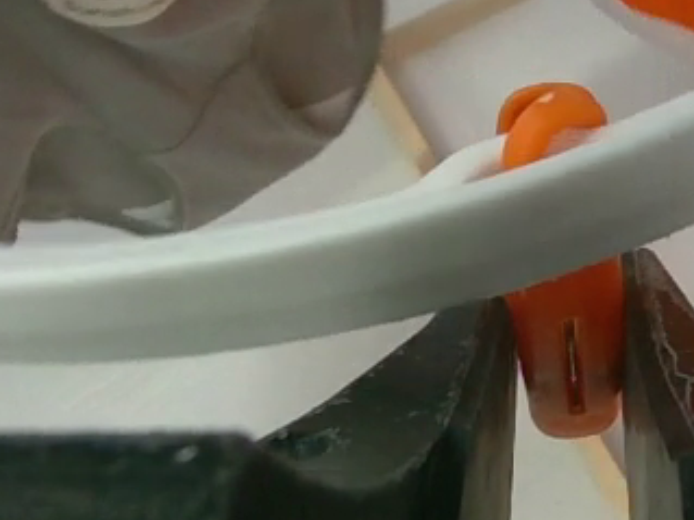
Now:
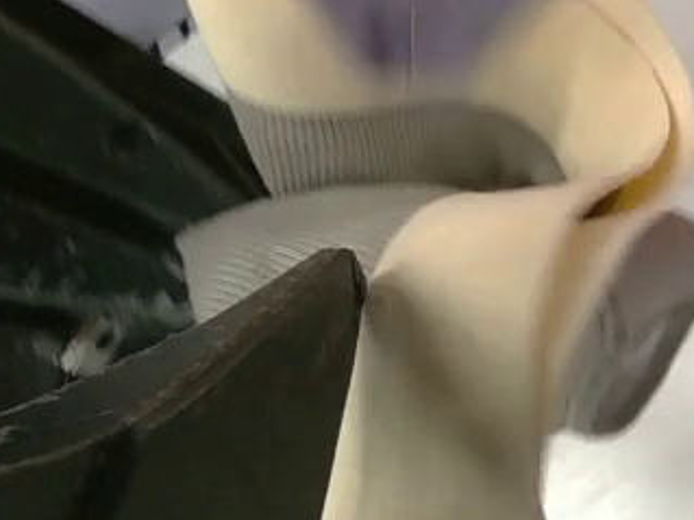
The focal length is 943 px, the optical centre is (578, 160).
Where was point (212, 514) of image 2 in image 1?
on the gripper
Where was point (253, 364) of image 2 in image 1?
on the gripper
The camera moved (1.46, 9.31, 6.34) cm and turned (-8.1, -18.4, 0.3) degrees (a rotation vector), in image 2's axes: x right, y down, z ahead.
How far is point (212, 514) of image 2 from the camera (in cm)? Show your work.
Same point in image 1: it moves with the camera, so can't triangulate
Depth ≈ 9.2 cm
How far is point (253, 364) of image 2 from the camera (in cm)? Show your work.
Same point in image 1: it moves with the camera, so can't triangulate
Depth ≈ 10.3 cm
